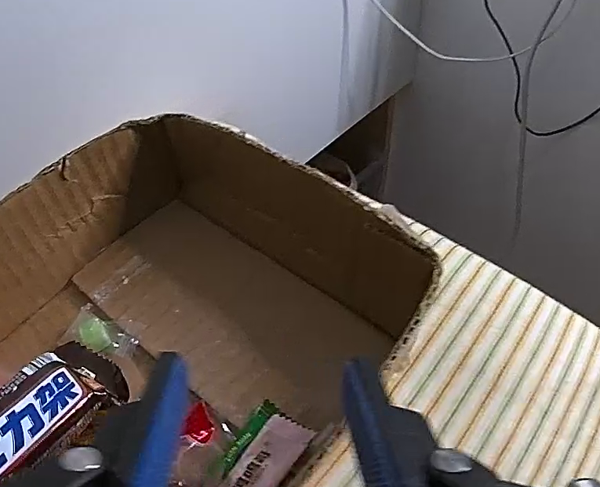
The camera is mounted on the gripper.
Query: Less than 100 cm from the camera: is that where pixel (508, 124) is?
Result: yes
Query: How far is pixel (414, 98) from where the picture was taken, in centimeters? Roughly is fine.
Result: Its depth is about 60 cm.
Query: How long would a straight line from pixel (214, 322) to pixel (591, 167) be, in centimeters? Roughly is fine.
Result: 48 cm
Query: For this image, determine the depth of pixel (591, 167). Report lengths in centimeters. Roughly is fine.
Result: It's 48 cm away.
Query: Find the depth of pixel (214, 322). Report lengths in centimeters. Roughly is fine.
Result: Close to 21 cm.
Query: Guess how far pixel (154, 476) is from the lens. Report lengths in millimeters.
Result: Maybe 76 mm.
